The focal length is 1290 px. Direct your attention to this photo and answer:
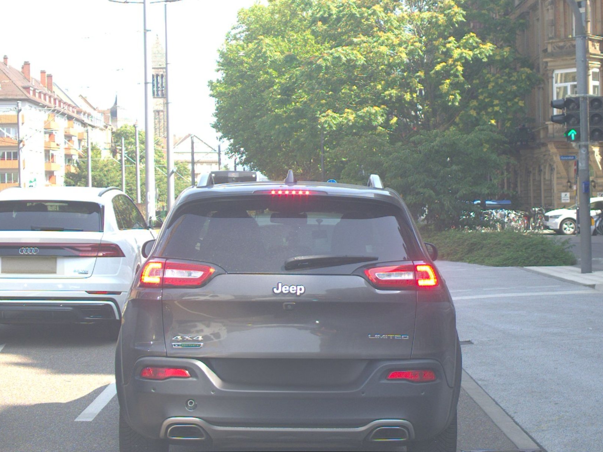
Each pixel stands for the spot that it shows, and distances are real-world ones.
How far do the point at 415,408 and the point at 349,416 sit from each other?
1.06 feet

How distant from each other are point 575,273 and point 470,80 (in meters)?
39.8

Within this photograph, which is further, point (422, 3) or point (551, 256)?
point (422, 3)

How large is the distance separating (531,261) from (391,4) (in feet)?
156

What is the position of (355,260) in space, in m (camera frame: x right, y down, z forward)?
(0.27, 0.17, 6.42)

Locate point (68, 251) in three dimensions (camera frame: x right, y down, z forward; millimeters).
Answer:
(-2341, 258, 12980)

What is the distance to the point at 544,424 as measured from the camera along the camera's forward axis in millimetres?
8993

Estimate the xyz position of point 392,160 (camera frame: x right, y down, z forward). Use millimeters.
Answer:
(2926, -2101, 41753)

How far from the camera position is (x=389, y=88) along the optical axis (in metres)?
64.5

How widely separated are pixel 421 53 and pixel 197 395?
56.7 meters

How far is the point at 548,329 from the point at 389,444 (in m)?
8.23

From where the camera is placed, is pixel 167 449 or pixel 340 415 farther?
pixel 167 449

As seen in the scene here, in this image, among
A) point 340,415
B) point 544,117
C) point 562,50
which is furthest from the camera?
point 544,117

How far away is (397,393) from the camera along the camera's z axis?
20.7 ft

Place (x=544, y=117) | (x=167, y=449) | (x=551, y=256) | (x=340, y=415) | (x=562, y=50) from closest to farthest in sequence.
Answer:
(x=340, y=415)
(x=167, y=449)
(x=551, y=256)
(x=562, y=50)
(x=544, y=117)

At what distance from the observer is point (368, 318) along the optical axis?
629 centimetres

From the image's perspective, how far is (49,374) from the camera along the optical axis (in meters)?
11.4

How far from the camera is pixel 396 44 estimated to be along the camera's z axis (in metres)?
62.3

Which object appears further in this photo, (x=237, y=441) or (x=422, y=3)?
(x=422, y=3)

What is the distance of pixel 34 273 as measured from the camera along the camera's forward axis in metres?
12.8

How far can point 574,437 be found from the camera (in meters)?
8.44

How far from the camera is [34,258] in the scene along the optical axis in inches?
513

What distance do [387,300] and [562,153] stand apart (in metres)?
58.1
